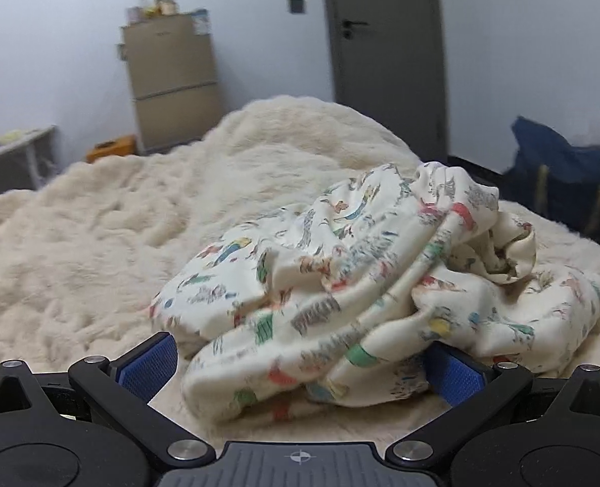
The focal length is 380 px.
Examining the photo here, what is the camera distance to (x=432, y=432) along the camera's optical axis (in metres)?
0.064

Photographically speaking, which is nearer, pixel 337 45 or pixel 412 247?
pixel 412 247

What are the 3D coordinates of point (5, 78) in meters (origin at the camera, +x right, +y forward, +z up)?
(-1.579, 1.395, 0.872)

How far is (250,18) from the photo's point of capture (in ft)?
5.342

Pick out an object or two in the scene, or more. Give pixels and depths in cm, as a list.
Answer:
- crumpled cream garment (363, 296): 14.4 cm
- tan fridge (172, 83): 142.3 cm
- blue bag (565, 180): 101.8 cm
- fluffy cream blanket (85, 246): 59.1 cm

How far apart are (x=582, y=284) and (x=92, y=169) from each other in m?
1.123

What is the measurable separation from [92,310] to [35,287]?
0.437 ft

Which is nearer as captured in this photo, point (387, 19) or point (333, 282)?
point (333, 282)

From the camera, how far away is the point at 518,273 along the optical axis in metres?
0.179

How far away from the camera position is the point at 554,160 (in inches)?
41.56

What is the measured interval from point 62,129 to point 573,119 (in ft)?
8.113

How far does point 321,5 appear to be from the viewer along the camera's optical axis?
166.0cm

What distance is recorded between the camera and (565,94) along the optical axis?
124.2cm

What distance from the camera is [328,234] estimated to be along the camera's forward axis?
0.630ft

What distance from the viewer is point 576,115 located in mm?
1224

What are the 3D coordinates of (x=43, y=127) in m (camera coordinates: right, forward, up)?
(-1.361, 1.582, 0.607)

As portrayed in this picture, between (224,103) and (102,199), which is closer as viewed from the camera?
(102,199)

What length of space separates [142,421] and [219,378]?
87mm
